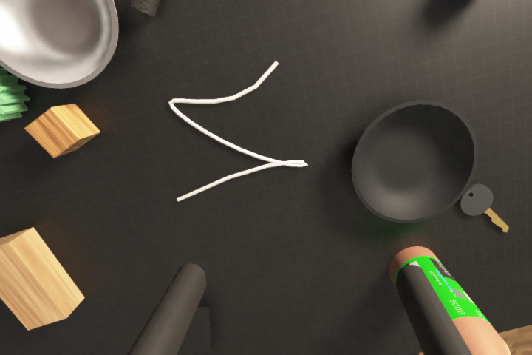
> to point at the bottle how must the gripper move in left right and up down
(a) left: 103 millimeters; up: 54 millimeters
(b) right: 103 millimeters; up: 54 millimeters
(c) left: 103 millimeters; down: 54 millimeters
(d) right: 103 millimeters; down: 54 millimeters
d
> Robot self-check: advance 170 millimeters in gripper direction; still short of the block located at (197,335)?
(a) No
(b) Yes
a
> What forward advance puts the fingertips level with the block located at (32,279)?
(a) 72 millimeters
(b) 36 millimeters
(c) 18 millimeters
a
